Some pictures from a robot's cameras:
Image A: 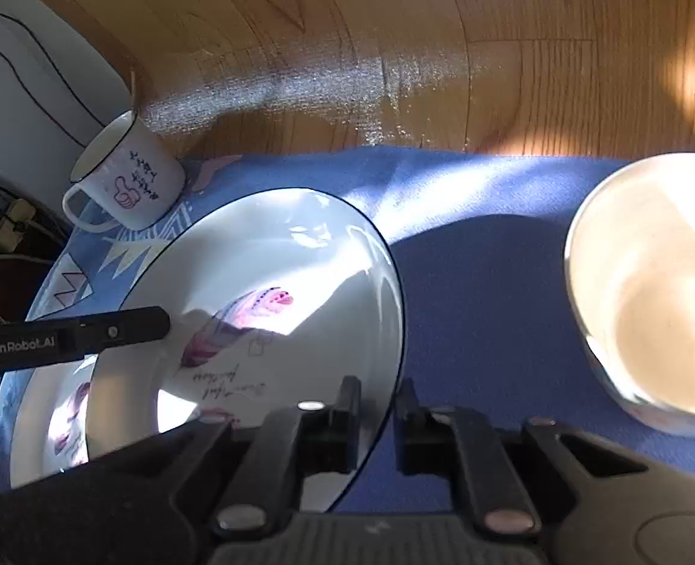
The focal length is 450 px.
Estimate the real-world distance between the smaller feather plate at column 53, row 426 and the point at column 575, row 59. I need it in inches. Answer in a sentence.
The distance separating the smaller feather plate at column 53, row 426 and the point at column 575, row 59 is roughly 19.4 inches.

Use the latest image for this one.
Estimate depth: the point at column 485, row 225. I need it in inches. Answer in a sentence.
Looking through the camera, the point at column 485, row 225 is about 9.6 inches away.

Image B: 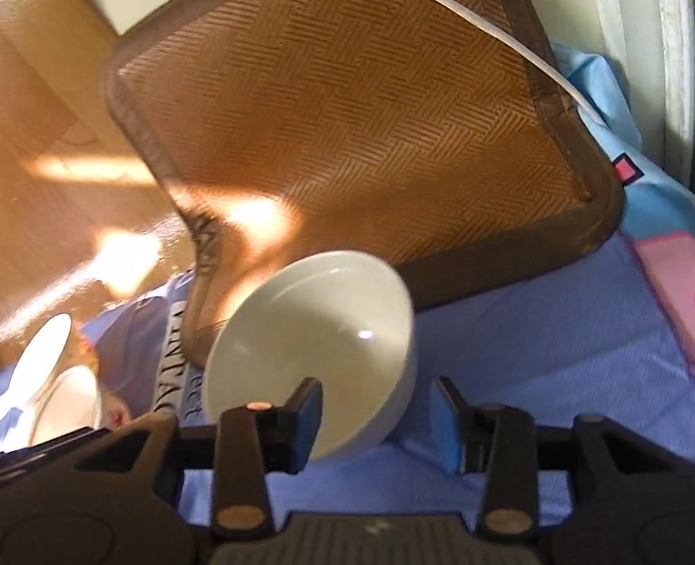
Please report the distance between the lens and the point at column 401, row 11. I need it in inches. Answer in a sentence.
The distance between the lens and the point at column 401, row 11 is 11.9 inches.

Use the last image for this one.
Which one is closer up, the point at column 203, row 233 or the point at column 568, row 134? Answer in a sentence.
Comparing the point at column 203, row 233 with the point at column 568, row 134, the nearer to the camera is the point at column 568, row 134.

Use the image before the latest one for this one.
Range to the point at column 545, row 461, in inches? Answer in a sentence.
The depth of the point at column 545, row 461 is 2.8 inches.

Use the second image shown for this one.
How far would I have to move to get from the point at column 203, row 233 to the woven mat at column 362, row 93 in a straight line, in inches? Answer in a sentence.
The direct distance between the point at column 203, row 233 and the woven mat at column 362, row 93 works out to 8.6 inches.

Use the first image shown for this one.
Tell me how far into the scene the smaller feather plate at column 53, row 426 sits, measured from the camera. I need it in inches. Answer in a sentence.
Along the camera's viewing axis, the smaller feather plate at column 53, row 426 is 12.7 inches out.

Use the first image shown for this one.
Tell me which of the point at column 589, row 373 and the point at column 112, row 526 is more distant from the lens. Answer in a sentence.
For the point at column 589, row 373 versus the point at column 112, row 526, the deeper object is the point at column 589, row 373.

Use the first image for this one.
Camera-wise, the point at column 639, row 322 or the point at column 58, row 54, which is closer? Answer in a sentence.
Of the point at column 639, row 322 and the point at column 58, row 54, the lower depth value goes to the point at column 639, row 322.

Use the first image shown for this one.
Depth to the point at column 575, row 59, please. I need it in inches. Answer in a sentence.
The distance between the lens and the point at column 575, row 59 is 9.3 inches.

